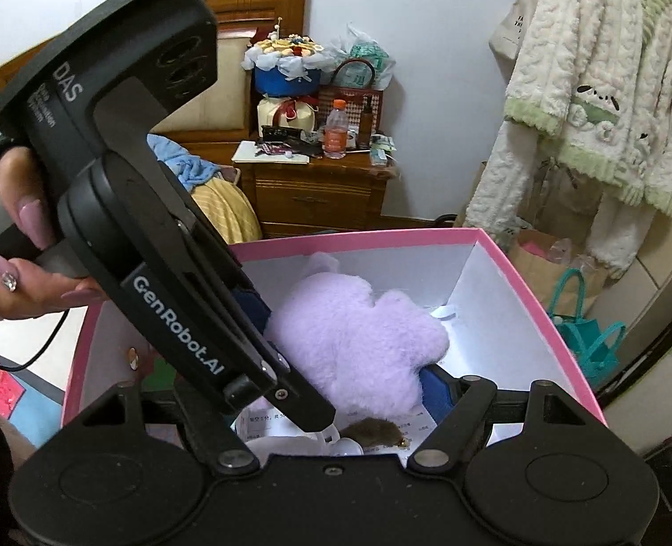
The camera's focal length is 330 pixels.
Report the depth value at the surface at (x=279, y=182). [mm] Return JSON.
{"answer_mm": 915}
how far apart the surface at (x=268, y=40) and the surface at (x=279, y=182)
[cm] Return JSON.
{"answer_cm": 45.6}
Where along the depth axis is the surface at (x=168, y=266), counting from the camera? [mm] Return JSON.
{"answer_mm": 72}
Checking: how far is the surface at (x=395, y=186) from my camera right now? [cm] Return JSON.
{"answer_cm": 131.9}
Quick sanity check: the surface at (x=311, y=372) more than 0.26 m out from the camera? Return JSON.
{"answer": false}
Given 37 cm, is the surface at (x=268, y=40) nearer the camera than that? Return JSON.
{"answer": false}
